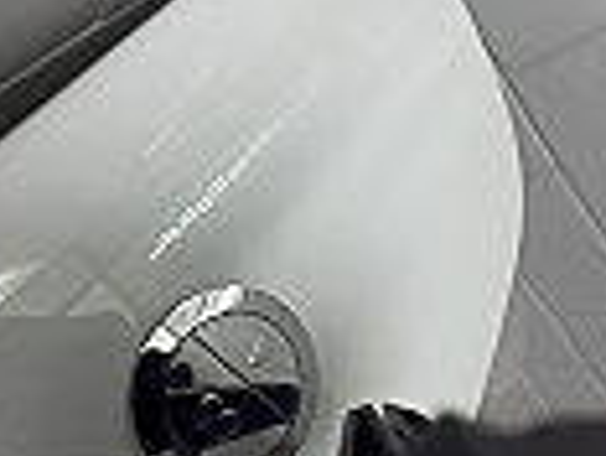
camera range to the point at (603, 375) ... 18.3 inches
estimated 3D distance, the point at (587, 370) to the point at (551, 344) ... 1.7 inches
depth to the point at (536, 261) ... 16.5 inches
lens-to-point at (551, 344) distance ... 18.9 inches
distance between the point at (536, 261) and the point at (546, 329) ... 3.7 inches
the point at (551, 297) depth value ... 17.2 inches
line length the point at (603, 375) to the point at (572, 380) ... 1.5 inches
